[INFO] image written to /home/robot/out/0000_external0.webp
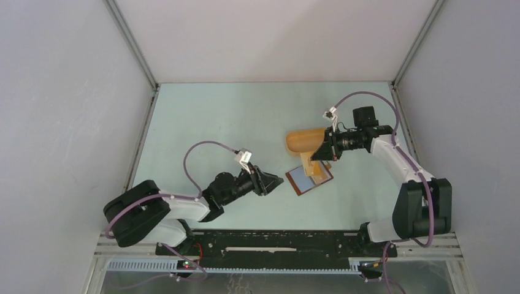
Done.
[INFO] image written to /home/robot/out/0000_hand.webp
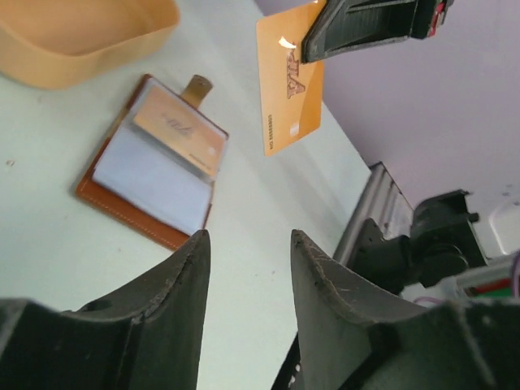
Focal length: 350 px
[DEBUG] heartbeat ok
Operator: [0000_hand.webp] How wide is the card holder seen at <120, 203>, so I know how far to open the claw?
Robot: 10.0 cm
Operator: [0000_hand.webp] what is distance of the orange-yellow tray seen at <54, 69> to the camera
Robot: 23.3 cm
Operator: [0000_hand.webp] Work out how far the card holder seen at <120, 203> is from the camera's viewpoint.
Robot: 25.1 cm
